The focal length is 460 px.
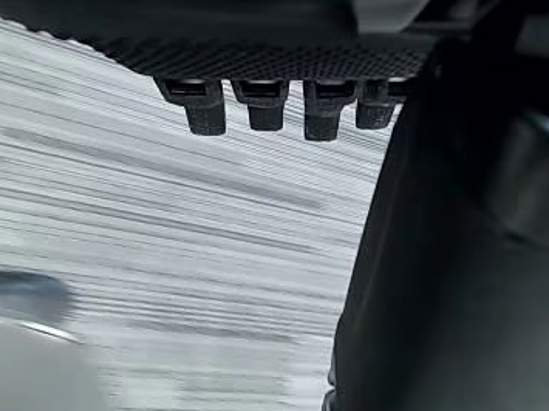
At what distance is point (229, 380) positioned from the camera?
0.63 m

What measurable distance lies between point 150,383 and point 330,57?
605 millimetres

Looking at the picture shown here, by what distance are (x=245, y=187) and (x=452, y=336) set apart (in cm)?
60.9

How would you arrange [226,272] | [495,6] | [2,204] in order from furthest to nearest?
[226,272] > [2,204] > [495,6]

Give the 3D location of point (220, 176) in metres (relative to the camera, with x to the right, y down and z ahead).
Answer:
(-0.074, -0.039, 0.640)

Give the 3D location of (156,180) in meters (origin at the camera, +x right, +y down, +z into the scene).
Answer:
(-0.152, -0.033, 0.604)

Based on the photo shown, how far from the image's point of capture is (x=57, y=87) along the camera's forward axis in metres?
0.56

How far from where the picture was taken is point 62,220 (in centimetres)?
55.8

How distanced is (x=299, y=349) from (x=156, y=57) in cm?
65.6

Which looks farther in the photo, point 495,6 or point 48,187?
point 48,187

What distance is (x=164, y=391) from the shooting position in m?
0.60

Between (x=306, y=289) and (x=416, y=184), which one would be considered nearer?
(x=416, y=184)

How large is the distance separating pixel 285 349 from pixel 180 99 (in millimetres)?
602

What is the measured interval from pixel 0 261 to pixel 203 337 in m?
0.26

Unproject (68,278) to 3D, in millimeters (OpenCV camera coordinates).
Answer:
(-244, 87, 557)

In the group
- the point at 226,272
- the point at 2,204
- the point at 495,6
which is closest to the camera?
the point at 495,6

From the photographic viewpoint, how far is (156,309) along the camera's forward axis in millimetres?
597

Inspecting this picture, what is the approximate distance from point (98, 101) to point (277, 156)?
0.816ft

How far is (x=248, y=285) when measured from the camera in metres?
0.65

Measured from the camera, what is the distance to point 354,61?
0.206 feet

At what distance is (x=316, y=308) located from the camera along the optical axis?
0.69 m

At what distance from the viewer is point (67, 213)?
0.56 m

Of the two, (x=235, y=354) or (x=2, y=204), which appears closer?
(x=2, y=204)
